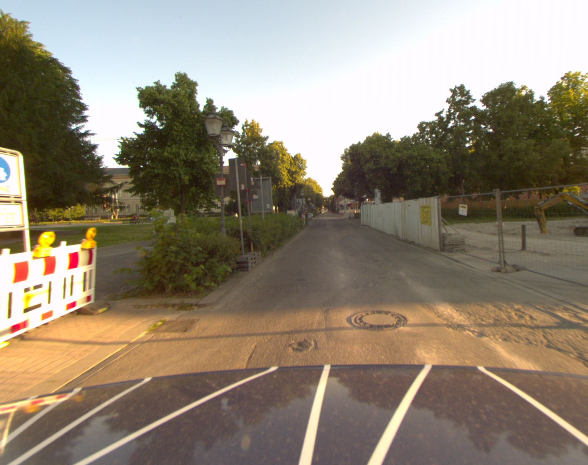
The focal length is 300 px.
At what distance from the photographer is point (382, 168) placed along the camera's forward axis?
1153 inches

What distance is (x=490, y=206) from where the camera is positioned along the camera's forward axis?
31232 mm

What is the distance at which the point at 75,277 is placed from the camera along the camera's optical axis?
196 inches

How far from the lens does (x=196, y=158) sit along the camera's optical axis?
2444 centimetres

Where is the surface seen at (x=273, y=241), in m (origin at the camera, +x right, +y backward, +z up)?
(-0.72, -12.32, -0.34)

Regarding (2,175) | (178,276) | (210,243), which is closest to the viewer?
(2,175)

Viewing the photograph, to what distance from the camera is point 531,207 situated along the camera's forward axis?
96.1 ft

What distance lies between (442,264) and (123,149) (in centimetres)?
2320

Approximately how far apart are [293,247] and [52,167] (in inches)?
638

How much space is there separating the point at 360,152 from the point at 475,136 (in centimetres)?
1237

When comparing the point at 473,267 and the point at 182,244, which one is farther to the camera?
the point at 473,267

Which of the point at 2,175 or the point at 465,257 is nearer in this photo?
the point at 2,175

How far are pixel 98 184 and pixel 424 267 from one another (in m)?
22.5

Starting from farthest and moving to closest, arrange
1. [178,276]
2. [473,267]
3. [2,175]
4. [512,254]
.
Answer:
[512,254] > [473,267] > [178,276] > [2,175]

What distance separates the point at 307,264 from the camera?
9959 mm

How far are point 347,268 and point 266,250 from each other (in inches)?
156

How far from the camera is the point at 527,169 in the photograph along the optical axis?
30829 millimetres

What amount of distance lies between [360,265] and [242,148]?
135 feet

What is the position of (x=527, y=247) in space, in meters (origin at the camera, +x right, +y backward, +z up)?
(8.98, -10.49, -0.58)

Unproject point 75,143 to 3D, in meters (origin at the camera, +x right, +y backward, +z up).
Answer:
(-14.22, -21.35, 5.93)

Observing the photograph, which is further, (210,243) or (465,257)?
(465,257)

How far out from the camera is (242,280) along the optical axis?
24.8 ft

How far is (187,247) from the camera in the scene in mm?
6360
